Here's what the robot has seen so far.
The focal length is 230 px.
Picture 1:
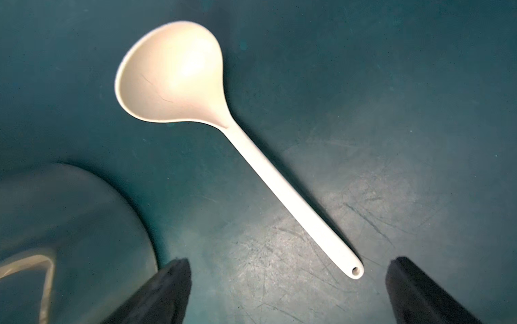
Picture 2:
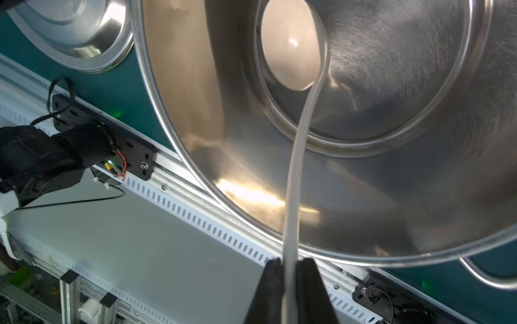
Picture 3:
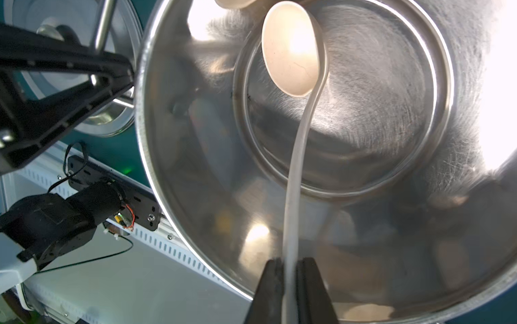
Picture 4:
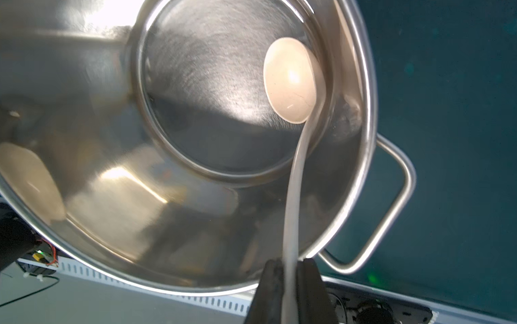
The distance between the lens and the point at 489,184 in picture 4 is 295 mm.
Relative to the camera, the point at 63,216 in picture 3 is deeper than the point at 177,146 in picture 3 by 161 mm.
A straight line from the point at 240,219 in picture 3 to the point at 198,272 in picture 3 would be 286 mm long.
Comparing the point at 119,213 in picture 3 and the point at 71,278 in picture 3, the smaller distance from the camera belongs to the point at 119,213 in picture 3.
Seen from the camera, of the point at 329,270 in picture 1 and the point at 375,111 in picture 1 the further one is the point at 329,270 in picture 1.
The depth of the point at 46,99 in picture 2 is 449 mm.
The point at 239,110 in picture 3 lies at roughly 305 mm from the camera.
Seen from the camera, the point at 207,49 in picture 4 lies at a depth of 287 mm.
